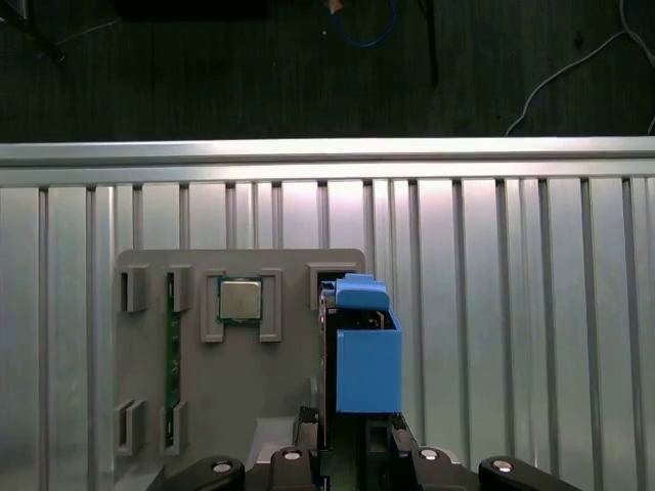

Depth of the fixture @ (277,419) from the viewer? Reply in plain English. The camera is separated from the fixture @ (277,419) by 0.333 m.
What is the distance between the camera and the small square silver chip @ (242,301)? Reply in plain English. From where the picture was taken, the small square silver chip @ (242,301) is about 0.324 m away.
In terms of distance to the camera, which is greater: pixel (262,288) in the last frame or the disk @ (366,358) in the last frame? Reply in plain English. Depth comparison of pixel (262,288) in the last frame and the disk @ (366,358) in the last frame: the farther is pixel (262,288) in the last frame.
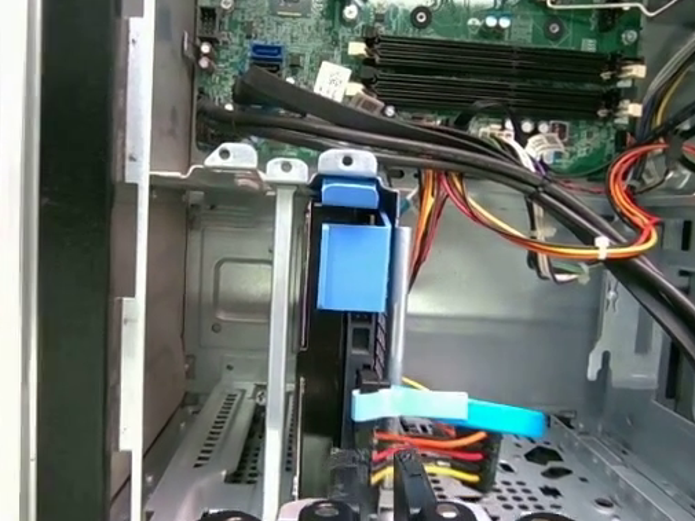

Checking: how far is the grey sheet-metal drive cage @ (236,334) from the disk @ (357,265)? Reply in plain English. As the crow flies, the grey sheet-metal drive cage @ (236,334) to the disk @ (357,265) is 0.174 m.
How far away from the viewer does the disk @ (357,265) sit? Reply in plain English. The distance from the camera to the disk @ (357,265) is 0.164 m.
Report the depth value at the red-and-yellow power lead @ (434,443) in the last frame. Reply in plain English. Looking through the camera, the red-and-yellow power lead @ (434,443) in the last frame is about 0.180 m away.
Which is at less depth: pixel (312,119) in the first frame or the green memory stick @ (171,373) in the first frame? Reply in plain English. For pixel (312,119) in the first frame versus the green memory stick @ (171,373) in the first frame, closer to the camera is the green memory stick @ (171,373) in the first frame.
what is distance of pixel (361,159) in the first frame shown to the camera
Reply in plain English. The picture puts pixel (361,159) in the first frame shown at a depth of 0.358 m.
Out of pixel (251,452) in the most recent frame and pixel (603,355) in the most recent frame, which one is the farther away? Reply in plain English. As for pixel (251,452) in the most recent frame and pixel (603,355) in the most recent frame, the farther away is pixel (603,355) in the most recent frame.
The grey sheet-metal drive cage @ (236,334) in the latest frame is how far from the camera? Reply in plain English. The grey sheet-metal drive cage @ (236,334) in the latest frame has a depth from the camera of 0.319 m.
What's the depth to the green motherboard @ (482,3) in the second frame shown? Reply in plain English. Judging by eye, the green motherboard @ (482,3) in the second frame shown is 0.297 m from the camera.
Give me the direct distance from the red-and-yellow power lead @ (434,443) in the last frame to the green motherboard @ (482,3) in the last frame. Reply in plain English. The distance from the red-and-yellow power lead @ (434,443) in the last frame to the green motherboard @ (482,3) in the last frame is 0.238 m.
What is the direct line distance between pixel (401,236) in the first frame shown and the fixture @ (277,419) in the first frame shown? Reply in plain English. From pixel (401,236) in the first frame shown to the fixture @ (277,419) in the first frame shown it is 0.186 m.
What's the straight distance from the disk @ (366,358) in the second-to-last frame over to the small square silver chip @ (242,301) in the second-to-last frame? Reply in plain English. The distance separating the disk @ (366,358) in the second-to-last frame and the small square silver chip @ (242,301) in the second-to-last frame is roughly 0.220 m.
